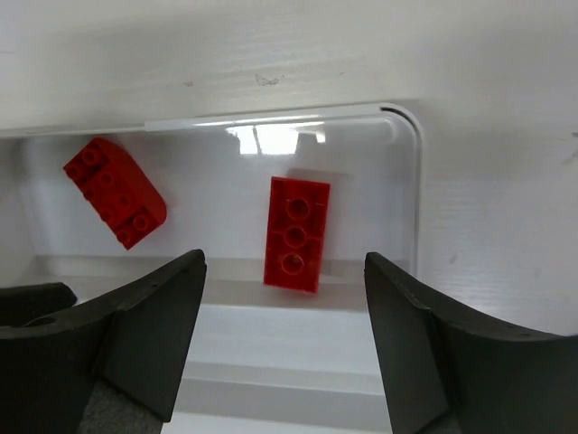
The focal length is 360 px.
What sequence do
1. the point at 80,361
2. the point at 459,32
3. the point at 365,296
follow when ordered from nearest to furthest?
the point at 80,361
the point at 459,32
the point at 365,296

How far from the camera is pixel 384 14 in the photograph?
0.595 ft

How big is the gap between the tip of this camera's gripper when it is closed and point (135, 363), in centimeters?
7.2

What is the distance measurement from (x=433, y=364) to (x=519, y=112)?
163 mm

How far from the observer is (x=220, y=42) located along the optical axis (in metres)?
0.199

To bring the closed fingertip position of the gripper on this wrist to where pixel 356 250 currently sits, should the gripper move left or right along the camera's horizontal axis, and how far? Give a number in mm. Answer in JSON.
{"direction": "right", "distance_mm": 41}

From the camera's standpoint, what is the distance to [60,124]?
229 mm

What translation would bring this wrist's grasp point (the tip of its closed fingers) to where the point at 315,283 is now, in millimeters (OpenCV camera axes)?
(16, 19, 48)

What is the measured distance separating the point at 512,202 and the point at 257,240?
0.148 m

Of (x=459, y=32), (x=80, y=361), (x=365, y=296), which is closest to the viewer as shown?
(x=80, y=361)

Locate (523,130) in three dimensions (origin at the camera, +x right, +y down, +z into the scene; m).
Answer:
(0.119, -0.044, 0.184)

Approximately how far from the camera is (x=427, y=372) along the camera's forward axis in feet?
0.253

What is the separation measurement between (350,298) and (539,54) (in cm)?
16.5

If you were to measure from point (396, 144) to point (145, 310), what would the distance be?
152 millimetres

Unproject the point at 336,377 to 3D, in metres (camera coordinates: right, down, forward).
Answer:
(0.027, 0.110, 0.238)

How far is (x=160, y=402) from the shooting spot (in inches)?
4.12

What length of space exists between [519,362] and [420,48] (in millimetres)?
176

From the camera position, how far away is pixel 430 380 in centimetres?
7.5

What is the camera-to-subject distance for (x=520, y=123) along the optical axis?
0.603ft

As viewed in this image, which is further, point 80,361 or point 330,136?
point 330,136

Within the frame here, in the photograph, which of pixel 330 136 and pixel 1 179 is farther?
pixel 1 179

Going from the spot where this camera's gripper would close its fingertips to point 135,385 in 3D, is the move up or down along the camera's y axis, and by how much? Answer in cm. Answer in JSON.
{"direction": "down", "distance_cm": 2.4}

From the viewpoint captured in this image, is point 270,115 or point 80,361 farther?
point 270,115

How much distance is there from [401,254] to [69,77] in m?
0.233

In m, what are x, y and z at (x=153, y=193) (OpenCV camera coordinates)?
(-0.090, -0.013, 0.222)

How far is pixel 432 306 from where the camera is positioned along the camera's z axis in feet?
0.292

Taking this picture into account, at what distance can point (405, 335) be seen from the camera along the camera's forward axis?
9.2cm
